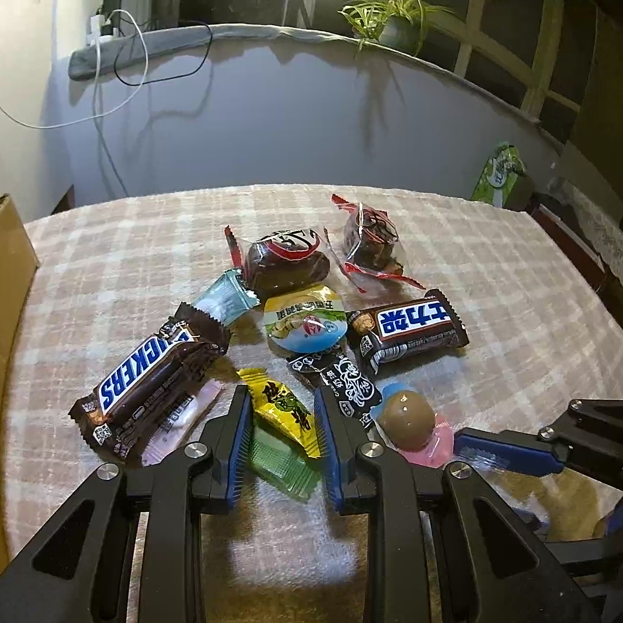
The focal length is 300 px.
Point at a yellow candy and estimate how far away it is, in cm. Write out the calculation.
Position in the image: (274, 401)
Edge pixels: (270, 423), (294, 395)
Size in the image = sqrt((294 - 270)^2 + (423 - 395)^2) = 37 px
True size ≈ 1.5 cm
Depth = focal length * true size / size in the image = 300 * 1.5 / 37 = 12.2 cm
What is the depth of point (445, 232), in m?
0.247
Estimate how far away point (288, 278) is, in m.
0.151
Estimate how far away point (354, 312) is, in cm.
14.7
